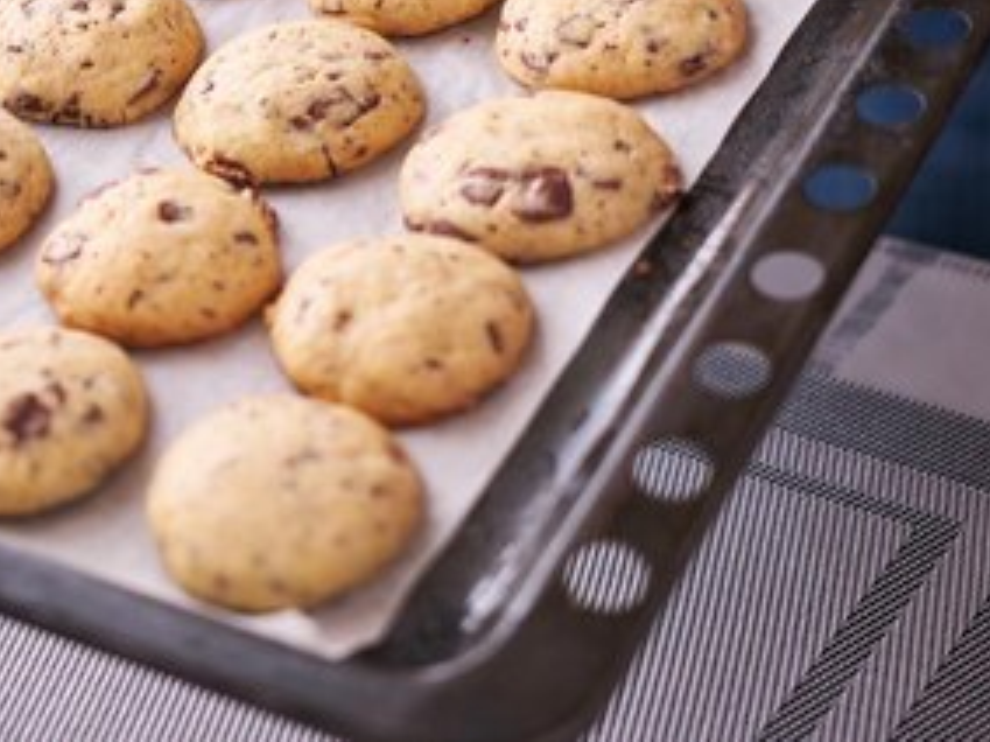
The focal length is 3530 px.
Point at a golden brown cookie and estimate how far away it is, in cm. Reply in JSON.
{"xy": [540, 176], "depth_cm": 80.9}
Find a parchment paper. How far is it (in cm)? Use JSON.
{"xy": [453, 71], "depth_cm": 88.7}
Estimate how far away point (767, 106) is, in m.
0.836
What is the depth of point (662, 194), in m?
0.810
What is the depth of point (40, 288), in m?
0.811
